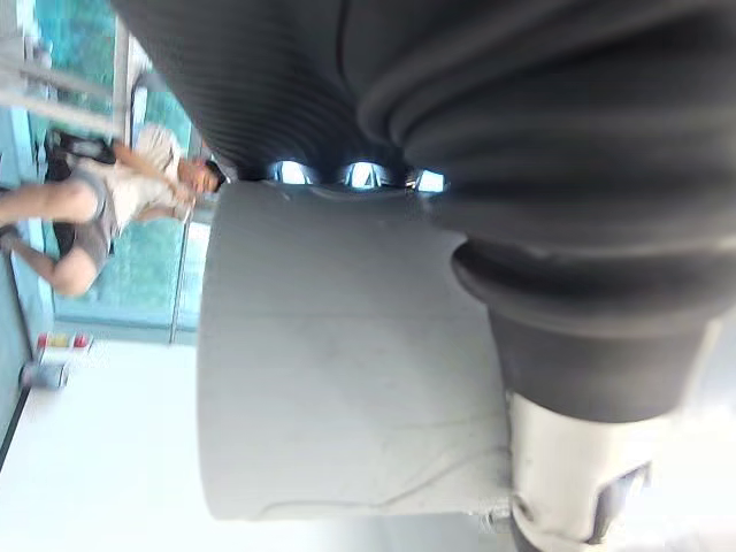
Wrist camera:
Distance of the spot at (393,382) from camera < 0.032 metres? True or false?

False

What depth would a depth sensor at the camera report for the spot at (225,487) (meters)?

Approximately 0.071 metres

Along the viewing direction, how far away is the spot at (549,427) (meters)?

Approximately 0.066 metres

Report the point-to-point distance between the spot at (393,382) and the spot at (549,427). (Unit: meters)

Approximately 0.030 metres

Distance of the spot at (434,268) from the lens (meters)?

Approximately 0.081 metres

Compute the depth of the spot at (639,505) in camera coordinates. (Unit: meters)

Approximately 0.069 metres

